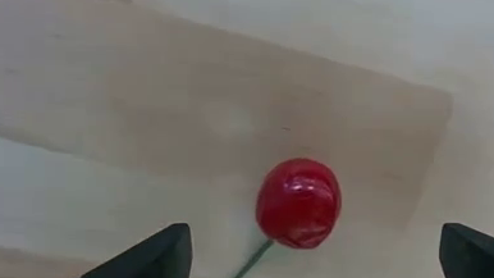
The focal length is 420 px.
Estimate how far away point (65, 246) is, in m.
0.126
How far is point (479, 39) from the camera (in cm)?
11.2
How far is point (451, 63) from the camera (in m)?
0.113
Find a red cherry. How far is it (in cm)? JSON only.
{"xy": [300, 195], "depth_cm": 10.5}
